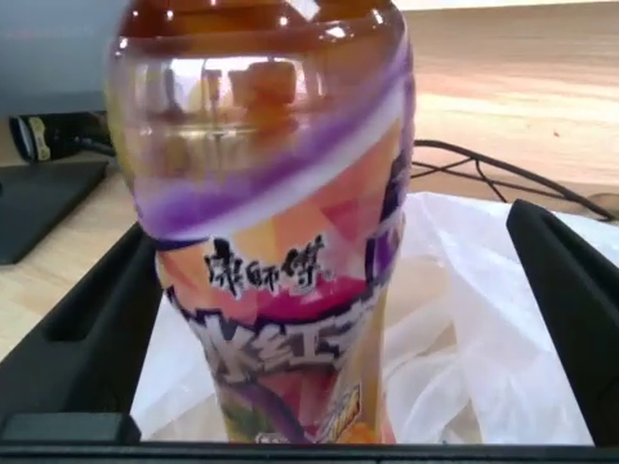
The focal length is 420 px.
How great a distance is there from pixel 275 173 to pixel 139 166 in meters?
0.03

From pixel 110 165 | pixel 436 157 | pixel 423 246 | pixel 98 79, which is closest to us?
pixel 423 246

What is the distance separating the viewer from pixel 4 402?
0.06 meters

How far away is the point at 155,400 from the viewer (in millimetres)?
162

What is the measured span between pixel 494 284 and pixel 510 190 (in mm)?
220

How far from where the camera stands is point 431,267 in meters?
0.18

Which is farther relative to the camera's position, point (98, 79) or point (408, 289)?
point (98, 79)

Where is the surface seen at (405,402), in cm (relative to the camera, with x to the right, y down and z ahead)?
(4.3, 7.7, 18.6)

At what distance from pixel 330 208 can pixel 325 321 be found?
25mm

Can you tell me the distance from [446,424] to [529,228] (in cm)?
11.0

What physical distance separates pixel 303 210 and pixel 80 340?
4.8 centimetres

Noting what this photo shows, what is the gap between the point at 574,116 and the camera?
13.40 inches

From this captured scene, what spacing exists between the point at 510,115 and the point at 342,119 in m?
0.35

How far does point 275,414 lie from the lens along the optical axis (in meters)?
0.10

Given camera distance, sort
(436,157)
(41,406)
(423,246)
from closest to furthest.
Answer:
(41,406)
(423,246)
(436,157)

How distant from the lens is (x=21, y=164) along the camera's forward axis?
0.50 metres

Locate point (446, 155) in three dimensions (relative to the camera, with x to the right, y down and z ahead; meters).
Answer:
(0.125, -0.069, 0.378)

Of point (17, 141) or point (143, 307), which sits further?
point (17, 141)

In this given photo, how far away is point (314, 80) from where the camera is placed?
0.204 feet

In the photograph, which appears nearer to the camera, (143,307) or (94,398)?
(94,398)

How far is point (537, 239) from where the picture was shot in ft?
0.34

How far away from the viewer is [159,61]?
0.211 ft

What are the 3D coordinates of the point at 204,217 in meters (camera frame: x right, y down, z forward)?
(-0.018, -0.002, 0.071)
